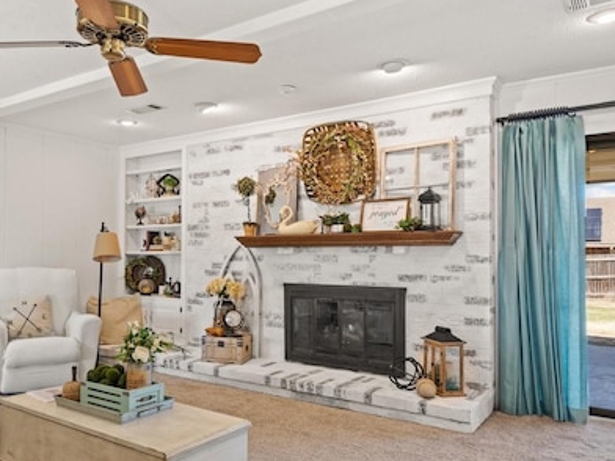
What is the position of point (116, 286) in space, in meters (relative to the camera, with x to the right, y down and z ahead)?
(-2.24, 0.65, 6.19)

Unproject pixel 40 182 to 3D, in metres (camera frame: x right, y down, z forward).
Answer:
(-2.75, -0.50, 5.37)

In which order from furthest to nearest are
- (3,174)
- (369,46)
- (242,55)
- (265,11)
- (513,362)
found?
(3,174)
(513,362)
(369,46)
(265,11)
(242,55)

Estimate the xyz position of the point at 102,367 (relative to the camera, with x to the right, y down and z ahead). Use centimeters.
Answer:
(-95, 64, 243)

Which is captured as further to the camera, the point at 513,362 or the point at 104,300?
the point at 104,300

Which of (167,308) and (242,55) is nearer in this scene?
(242,55)

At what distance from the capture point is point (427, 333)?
175 inches

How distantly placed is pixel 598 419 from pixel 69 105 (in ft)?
15.6

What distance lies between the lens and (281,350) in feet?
16.8

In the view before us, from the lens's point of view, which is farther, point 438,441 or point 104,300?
point 104,300

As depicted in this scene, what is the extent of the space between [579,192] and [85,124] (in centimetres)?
429

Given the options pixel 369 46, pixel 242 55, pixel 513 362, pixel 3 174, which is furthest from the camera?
pixel 3 174

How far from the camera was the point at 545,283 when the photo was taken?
160 inches

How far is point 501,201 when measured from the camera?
4344 mm

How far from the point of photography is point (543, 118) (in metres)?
4.20

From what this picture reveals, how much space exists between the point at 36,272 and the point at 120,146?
6.58 feet

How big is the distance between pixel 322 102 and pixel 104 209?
2968 mm

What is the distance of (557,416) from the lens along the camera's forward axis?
4.01m

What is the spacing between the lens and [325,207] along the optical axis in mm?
4978

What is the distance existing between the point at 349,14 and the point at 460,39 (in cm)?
92

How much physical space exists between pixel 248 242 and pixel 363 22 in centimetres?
249

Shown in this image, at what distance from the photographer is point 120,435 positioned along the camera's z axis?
209 cm

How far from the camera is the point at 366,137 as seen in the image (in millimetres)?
4753
